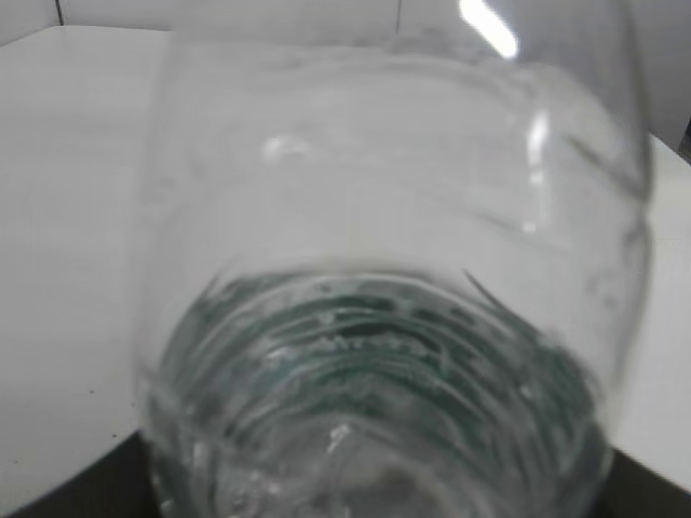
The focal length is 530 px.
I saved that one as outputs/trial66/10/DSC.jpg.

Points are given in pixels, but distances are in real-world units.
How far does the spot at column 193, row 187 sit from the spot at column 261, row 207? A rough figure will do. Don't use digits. two inches
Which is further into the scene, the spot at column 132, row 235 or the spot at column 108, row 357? the spot at column 132, row 235
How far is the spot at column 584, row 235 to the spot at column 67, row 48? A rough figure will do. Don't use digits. twenty-one inches
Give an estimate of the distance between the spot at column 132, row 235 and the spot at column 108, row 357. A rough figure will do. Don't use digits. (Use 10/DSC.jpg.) three inches
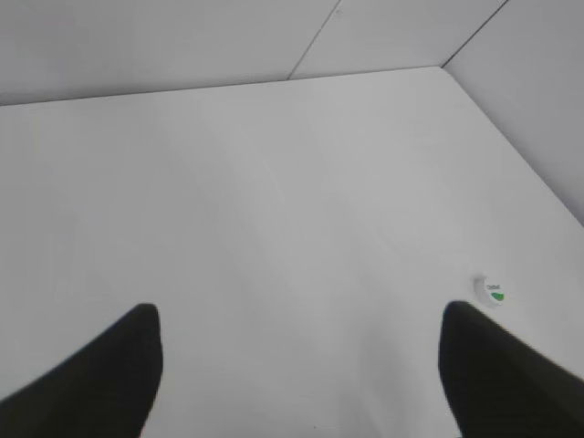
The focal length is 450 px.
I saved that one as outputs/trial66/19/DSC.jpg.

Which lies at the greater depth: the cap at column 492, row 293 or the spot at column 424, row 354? the cap at column 492, row 293
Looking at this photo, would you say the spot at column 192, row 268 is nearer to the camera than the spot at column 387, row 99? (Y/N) Y
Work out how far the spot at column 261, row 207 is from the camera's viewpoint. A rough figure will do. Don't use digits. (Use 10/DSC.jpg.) twelve inches
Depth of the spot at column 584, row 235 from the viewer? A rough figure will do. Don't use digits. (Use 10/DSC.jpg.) twelve inches
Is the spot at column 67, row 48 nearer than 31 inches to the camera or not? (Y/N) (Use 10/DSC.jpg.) Y
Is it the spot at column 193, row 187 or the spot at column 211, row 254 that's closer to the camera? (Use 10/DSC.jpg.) the spot at column 211, row 254
